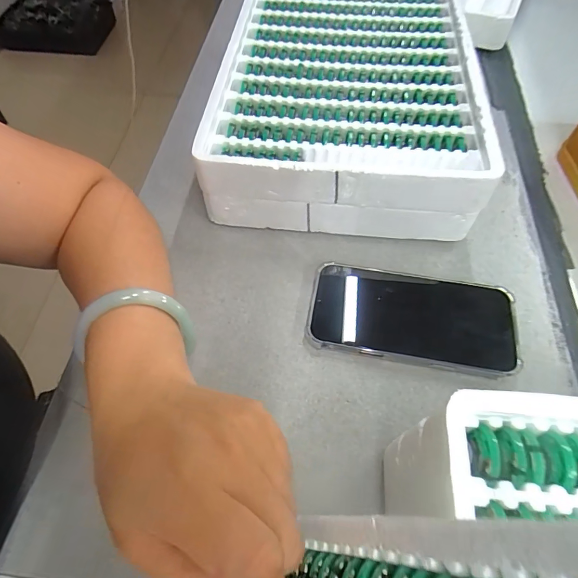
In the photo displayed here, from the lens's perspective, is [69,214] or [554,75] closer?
[69,214]

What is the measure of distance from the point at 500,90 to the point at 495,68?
0.062m

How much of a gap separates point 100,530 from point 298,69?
1.417 ft

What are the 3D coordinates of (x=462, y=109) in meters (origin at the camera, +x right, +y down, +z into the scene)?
(0.160, -0.165, 0.367)

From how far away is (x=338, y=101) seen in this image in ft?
1.241

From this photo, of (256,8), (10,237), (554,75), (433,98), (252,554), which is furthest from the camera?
(554,75)

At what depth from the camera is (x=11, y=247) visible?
9.77 inches

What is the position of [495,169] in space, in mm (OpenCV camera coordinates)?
(158, -92, 306)

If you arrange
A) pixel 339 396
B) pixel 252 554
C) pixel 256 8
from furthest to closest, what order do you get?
1. pixel 256 8
2. pixel 339 396
3. pixel 252 554

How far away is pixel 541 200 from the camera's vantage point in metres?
0.419

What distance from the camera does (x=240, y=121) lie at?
0.358 m

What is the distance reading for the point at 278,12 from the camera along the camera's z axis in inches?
18.35

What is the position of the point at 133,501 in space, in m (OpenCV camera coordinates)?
(-0.056, 0.076, 0.141)

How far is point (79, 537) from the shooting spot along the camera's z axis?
0.835 ft

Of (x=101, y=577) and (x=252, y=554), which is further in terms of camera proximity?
(x=101, y=577)

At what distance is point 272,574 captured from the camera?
0.395ft

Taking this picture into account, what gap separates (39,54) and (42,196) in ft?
8.004

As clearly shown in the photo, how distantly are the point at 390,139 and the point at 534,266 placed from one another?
178mm

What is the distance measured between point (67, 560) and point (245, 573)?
0.654 ft

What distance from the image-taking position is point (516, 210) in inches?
15.97

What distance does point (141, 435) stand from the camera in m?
0.159

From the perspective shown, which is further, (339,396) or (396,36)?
(396,36)

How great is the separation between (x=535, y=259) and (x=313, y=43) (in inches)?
12.61
